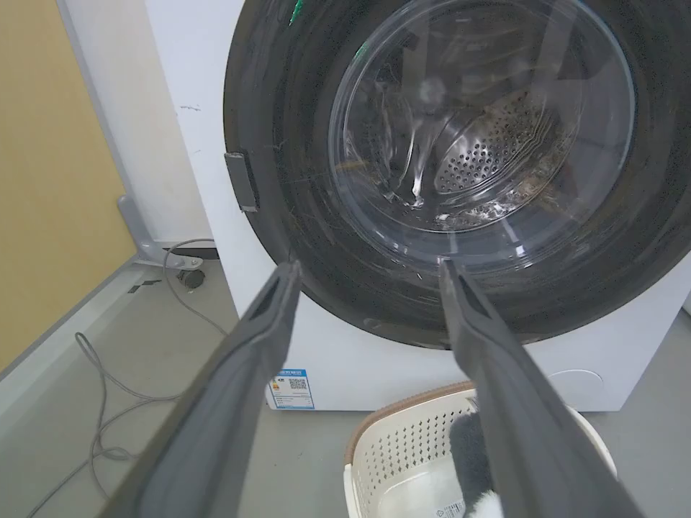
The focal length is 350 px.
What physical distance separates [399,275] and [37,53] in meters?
0.911

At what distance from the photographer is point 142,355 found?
0.843 metres

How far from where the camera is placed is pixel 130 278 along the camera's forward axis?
3.547 ft

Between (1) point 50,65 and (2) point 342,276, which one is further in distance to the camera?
(1) point 50,65

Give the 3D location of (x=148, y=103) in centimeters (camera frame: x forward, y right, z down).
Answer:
(90.3, -49.3, -38.9)

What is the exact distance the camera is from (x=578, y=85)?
0.332m

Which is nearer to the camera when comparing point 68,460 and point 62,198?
point 68,460

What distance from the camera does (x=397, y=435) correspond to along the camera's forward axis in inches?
19.91

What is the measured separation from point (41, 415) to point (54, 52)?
774 mm

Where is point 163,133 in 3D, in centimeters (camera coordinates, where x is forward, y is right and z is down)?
(94.3, -47.5, -32.8)

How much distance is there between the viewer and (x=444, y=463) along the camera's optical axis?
546mm

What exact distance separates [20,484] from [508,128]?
93.9 cm

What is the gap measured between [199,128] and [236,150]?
5.6cm

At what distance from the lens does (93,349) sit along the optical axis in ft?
2.889

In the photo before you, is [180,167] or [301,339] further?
[180,167]

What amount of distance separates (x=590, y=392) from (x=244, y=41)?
668mm

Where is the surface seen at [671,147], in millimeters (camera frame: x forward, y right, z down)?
(294, 306, -105)

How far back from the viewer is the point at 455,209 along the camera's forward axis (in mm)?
440

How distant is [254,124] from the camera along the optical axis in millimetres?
339

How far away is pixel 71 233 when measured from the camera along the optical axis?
0.870 meters

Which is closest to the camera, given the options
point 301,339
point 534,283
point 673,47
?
point 673,47

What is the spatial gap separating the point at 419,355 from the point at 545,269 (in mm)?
218

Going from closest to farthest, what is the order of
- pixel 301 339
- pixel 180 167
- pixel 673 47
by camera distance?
pixel 673 47
pixel 301 339
pixel 180 167
